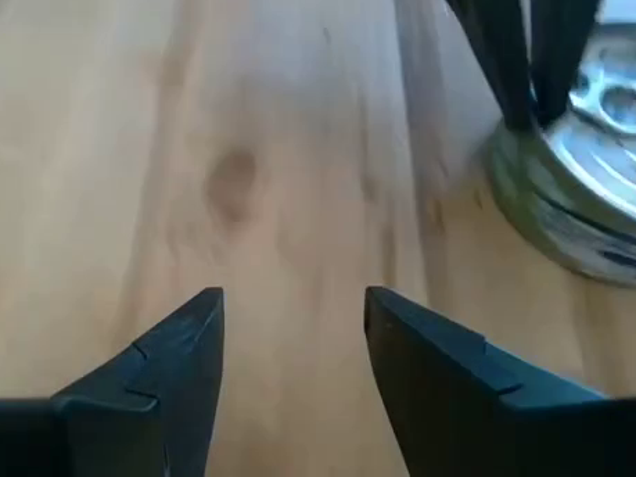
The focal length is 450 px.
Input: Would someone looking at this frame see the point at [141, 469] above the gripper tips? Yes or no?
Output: No
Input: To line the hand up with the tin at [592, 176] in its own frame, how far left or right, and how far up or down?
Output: Right by 8.1 cm, up by 2.6 cm
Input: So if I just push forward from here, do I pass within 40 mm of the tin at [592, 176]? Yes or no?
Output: No
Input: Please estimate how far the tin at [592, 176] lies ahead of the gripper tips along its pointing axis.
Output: 2.6 cm
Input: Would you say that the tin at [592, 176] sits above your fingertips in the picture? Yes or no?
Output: Yes
